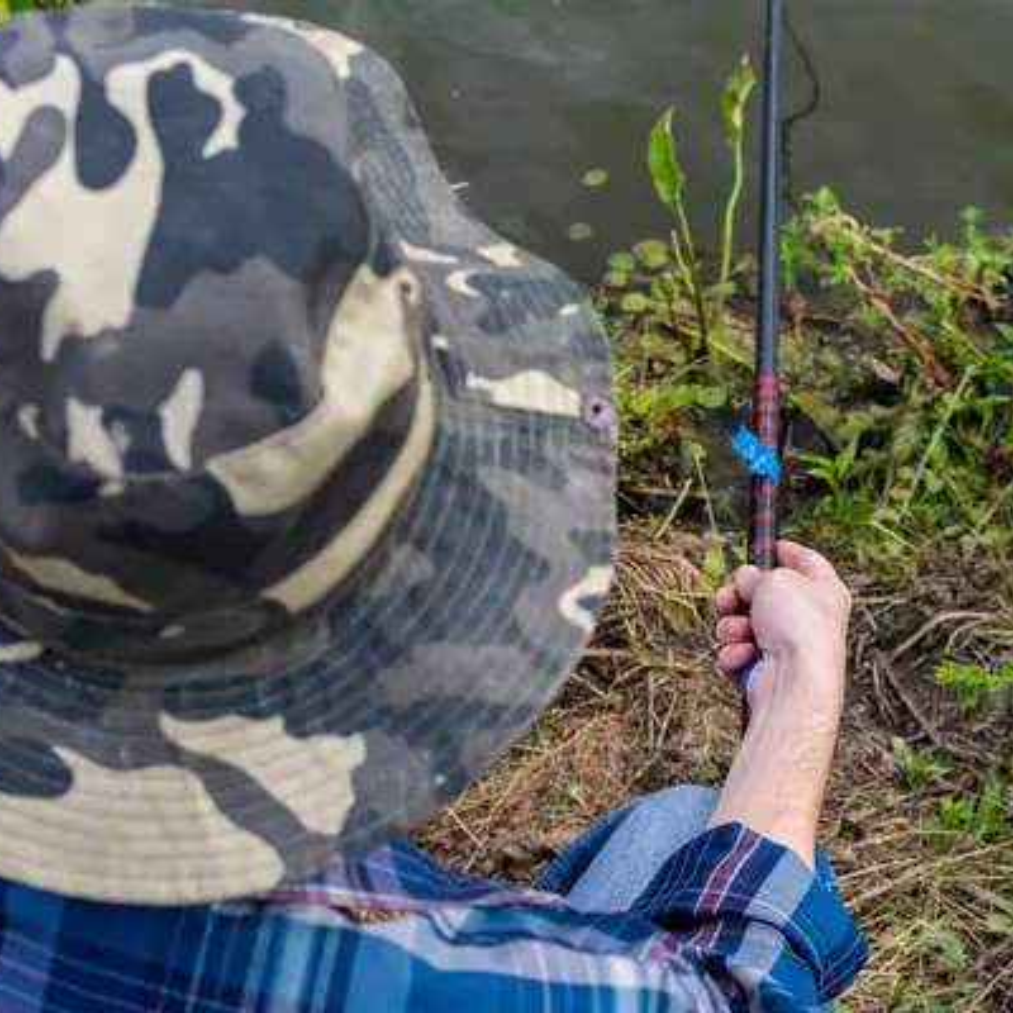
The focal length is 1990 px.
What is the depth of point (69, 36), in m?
0.890
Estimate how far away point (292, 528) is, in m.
0.869
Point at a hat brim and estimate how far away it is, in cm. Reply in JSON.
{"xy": [264, 705], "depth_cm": 91.7}
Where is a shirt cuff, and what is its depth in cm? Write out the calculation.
Position in the image: (753, 897)
Endpoints: (659, 869), (867, 958)
Apparent size = sqrt((867 - 659)^2 + (958 - 869)^2) = 226 px
Real size: about 11.8 cm
Distance = focal length * real size / apparent size = 1990 * 11.8 / 226 = 103.9 cm
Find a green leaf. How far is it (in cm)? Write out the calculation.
Position in the image: (664, 160)
Endpoints: (664, 110), (669, 203)
Apparent size = sqrt((669 - 664)^2 + (203 - 110)^2) = 93 px
Real size: about 8.0 cm
Distance = focal length * real size / apparent size = 1990 * 8.0 / 93 = 171.2 cm
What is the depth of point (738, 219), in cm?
195.5
